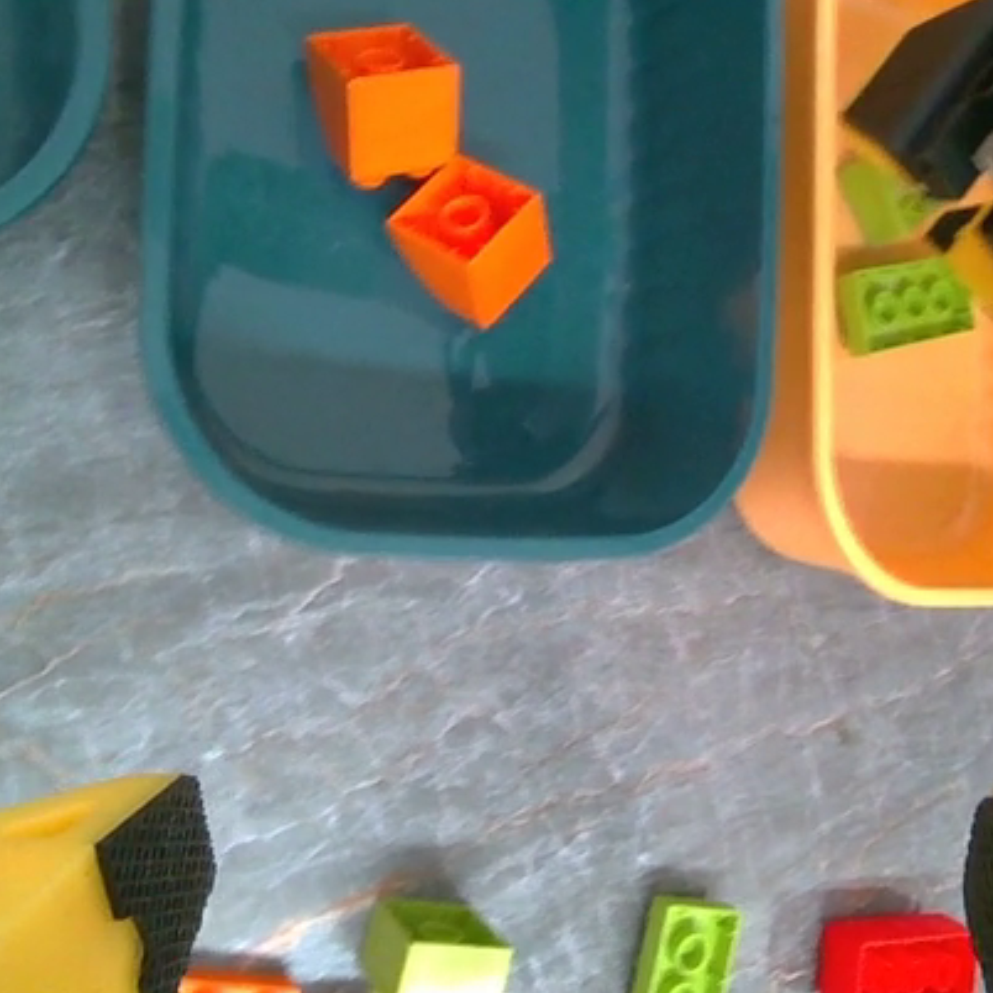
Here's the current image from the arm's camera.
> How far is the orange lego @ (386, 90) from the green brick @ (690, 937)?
27.8 centimetres
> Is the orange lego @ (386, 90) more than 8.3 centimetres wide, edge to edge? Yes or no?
No
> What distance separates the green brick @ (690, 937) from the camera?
32.0 centimetres
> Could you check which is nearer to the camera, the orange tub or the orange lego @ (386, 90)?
The orange lego
